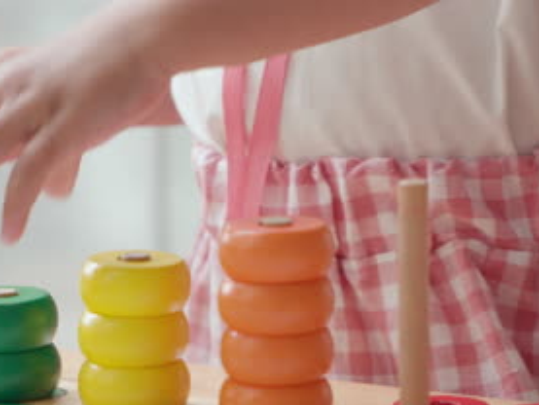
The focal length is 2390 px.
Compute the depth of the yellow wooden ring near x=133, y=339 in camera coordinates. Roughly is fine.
89 cm.
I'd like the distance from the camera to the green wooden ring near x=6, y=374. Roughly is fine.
92 cm.
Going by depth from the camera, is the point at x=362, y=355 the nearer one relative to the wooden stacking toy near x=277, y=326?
No.
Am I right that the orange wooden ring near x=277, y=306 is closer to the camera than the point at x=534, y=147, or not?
Yes.
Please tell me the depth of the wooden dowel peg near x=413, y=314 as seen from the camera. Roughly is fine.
83 cm.
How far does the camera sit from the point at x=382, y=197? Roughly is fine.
107 cm.
